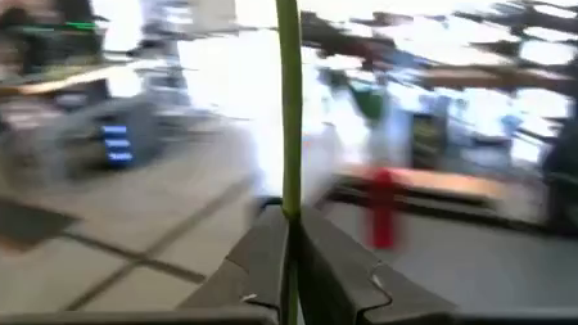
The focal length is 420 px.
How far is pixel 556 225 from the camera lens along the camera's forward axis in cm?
64.3

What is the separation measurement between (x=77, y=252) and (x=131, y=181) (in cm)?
98.4

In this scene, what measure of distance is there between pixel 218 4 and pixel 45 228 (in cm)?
310.8

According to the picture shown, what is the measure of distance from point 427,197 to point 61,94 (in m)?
3.20

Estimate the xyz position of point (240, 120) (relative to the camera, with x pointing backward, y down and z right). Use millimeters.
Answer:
(-4528, -465, -538)

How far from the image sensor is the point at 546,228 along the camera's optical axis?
0.65 metres

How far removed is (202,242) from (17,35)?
2.77 metres

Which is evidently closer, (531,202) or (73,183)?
(531,202)

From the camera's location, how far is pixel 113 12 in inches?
155.08

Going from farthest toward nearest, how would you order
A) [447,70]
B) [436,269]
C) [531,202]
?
[447,70]
[531,202]
[436,269]

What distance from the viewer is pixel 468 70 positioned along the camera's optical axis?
1920mm

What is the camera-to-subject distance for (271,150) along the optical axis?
11.775ft

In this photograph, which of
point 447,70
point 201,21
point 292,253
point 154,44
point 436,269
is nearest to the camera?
point 292,253

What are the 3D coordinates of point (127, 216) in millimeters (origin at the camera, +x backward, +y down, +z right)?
(-2634, 352, -1054)

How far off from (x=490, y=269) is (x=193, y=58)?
4.32 metres

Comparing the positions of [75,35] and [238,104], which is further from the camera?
[238,104]

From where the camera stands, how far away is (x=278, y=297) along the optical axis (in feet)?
0.20

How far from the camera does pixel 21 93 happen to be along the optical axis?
2924 millimetres

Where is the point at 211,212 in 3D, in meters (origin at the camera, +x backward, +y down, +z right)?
(-2.591, 0.314, -0.494)

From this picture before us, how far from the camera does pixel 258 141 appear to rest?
3846mm

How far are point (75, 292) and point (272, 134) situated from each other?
244.1 cm

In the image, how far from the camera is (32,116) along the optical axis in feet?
9.72

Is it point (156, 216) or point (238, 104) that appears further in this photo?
point (238, 104)
